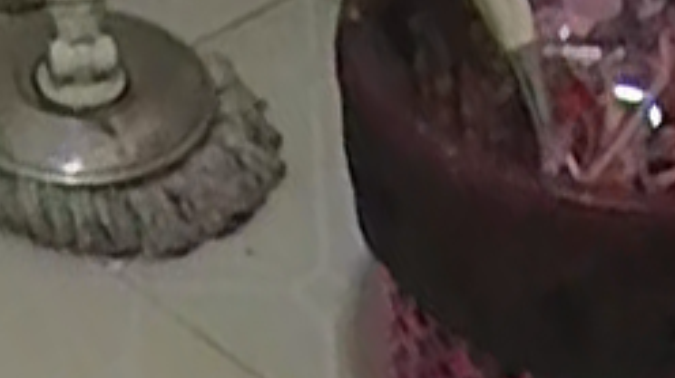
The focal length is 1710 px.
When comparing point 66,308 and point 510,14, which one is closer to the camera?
point 510,14

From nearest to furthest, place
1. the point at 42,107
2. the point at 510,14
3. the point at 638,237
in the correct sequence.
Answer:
the point at 638,237 < the point at 510,14 < the point at 42,107

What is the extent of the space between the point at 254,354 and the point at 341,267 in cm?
8.8

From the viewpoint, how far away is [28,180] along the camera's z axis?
0.951m

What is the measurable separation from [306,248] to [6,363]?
0.615ft

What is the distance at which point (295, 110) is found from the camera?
3.975ft

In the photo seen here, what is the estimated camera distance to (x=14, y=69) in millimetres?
1023

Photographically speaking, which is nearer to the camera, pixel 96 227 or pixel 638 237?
pixel 638 237

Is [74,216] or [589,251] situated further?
[74,216]

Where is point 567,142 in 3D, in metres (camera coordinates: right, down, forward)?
(0.109, -0.022, 0.826)

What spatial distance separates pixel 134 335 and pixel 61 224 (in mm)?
89

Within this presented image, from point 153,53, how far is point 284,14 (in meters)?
0.205

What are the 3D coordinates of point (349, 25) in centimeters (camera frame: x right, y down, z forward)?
(0.5, -6.9, 73.0)

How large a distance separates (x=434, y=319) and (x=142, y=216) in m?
0.248

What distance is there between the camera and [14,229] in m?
0.946

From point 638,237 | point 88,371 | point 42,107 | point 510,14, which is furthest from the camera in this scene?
point 42,107

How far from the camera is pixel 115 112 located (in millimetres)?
1025

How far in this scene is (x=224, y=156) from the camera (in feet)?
3.304

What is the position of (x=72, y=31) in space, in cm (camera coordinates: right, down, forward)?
(-15.5, -9.2, 99.6)

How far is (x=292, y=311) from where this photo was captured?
3.013 ft

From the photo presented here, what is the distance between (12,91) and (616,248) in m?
0.479

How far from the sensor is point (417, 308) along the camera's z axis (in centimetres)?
76.9

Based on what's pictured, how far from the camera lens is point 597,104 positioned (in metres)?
0.829
